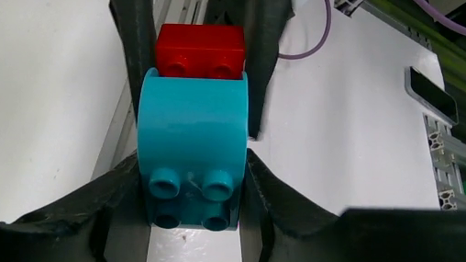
Query: Does a 10 millimetres opening suffice to grasp the teal lego seen at (193, 119) across its width? Write 1 for yes and 0 for no.
Result: 0
